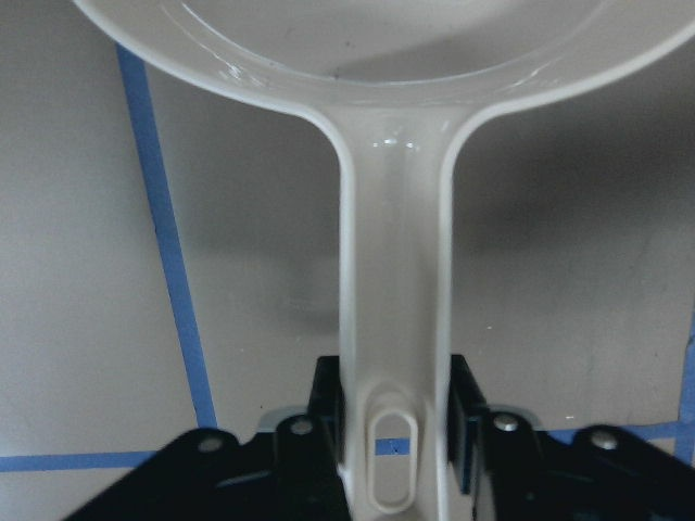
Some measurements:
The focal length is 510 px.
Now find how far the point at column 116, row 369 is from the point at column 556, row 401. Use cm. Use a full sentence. The distance of the point at column 556, row 401 from the point at column 116, row 369 is about 21.4 cm.
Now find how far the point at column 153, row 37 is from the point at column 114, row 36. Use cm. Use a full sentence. The distance of the point at column 114, row 36 from the point at column 153, row 37 is about 1.4 cm.
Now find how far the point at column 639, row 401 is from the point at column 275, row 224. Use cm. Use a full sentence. The distance of the point at column 275, row 224 from the point at column 639, row 401 is about 19.3 cm.
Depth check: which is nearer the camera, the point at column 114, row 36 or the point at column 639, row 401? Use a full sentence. In the comparison between the point at column 114, row 36 and the point at column 639, row 401, the closer to the camera is the point at column 114, row 36.
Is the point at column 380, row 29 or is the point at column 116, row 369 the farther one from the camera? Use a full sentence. Comparing the point at column 116, row 369 and the point at column 380, row 29, the more distant object is the point at column 116, row 369.
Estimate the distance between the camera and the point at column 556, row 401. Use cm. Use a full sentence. From the viewpoint of this photo, the point at column 556, row 401 is 24.6 cm away.
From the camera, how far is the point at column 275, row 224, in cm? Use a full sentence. Looking through the camera, the point at column 275, row 224 is about 22.0 cm away.
